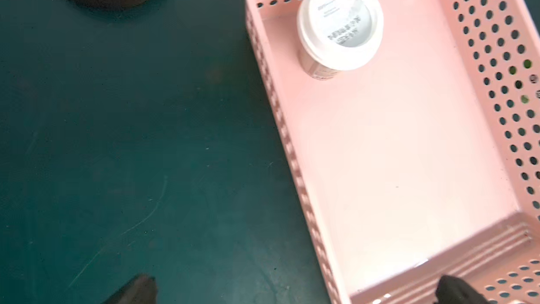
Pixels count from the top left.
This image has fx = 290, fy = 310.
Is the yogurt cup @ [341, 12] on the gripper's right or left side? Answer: Right.
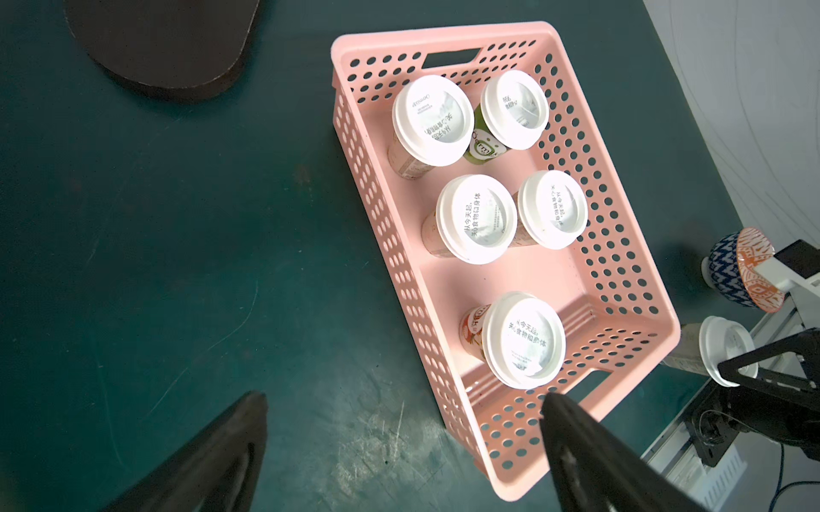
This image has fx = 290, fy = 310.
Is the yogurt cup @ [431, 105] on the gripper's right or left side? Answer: Right.
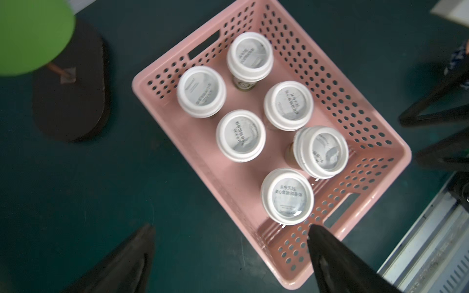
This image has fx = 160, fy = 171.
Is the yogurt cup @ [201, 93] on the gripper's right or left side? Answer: Left.
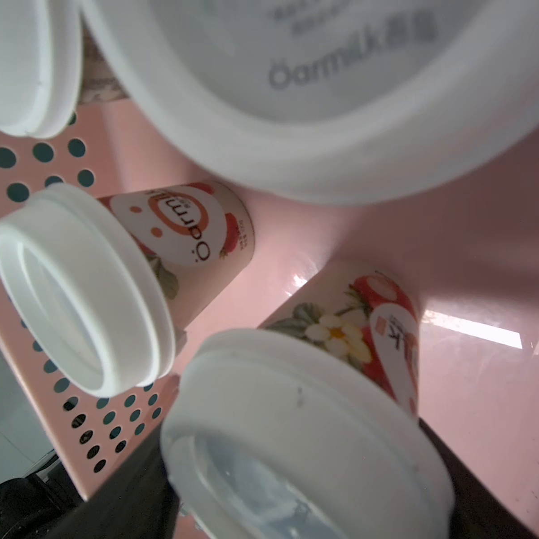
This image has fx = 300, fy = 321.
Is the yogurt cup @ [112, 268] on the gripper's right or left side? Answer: Left.
